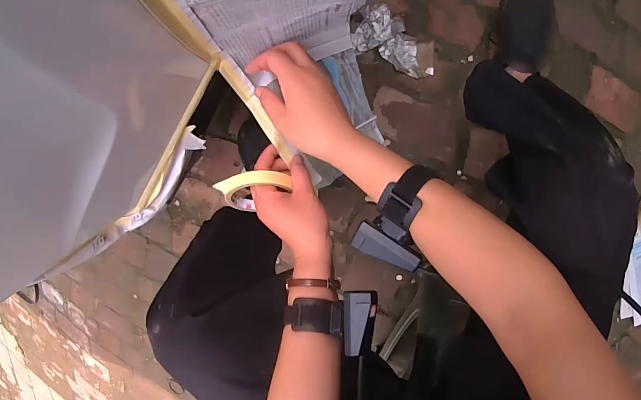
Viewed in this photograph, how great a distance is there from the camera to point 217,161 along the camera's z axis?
2.930 ft

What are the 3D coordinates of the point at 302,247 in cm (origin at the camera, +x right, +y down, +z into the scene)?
(-2.0, 5.1, 40.1)

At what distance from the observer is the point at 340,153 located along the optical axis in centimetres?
35.3

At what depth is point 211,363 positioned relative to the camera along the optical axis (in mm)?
359

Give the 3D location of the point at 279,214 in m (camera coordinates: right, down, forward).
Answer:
(-0.045, 0.015, 0.406)

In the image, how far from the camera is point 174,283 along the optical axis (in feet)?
1.474

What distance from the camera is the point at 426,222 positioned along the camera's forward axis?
0.304 meters

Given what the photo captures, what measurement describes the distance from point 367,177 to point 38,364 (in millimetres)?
2483

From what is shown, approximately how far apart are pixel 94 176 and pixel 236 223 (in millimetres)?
343

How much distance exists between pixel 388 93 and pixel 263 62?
17.37 inches

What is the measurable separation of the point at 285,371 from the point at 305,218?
16.5cm

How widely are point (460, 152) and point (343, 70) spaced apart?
39.6cm

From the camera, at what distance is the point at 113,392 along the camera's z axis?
138.2 cm

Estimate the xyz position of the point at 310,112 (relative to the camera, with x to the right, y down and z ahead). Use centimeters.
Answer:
(-0.9, -8.4, 35.1)

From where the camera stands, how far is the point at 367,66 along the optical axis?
76.3cm

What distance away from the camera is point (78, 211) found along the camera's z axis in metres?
0.305

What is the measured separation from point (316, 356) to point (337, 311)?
0.055 meters

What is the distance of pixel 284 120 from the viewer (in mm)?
365
